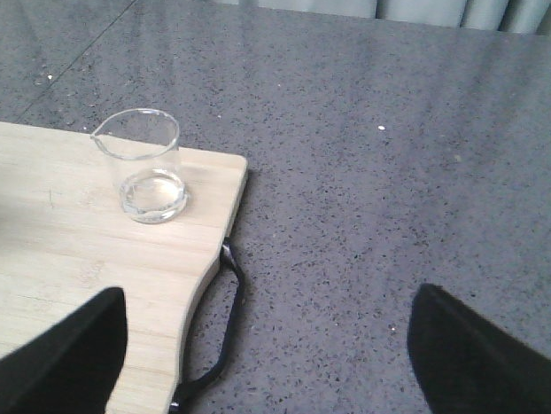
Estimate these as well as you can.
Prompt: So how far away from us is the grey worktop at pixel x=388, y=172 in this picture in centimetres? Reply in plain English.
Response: Relative to the camera, the grey worktop at pixel x=388, y=172 sits at a depth of 36.2 cm.

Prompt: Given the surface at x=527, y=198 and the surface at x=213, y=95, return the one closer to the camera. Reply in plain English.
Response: From the camera's viewpoint, the closer of the surface at x=527, y=198 and the surface at x=213, y=95 is the surface at x=527, y=198.

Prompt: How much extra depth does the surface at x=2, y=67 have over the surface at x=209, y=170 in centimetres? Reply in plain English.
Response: The front-to-back separation from the surface at x=209, y=170 back to the surface at x=2, y=67 is 11.9 cm.

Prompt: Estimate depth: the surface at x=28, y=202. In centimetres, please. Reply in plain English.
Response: The surface at x=28, y=202 lies at roughly 29.7 cm from the camera.

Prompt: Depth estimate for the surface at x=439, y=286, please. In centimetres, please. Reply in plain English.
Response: Measured from the camera, the surface at x=439, y=286 is 28.6 cm away.

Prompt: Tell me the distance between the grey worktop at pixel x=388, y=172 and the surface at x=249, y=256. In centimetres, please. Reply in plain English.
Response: The real-world distance between the grey worktop at pixel x=388, y=172 and the surface at x=249, y=256 is approximately 14.5 cm.

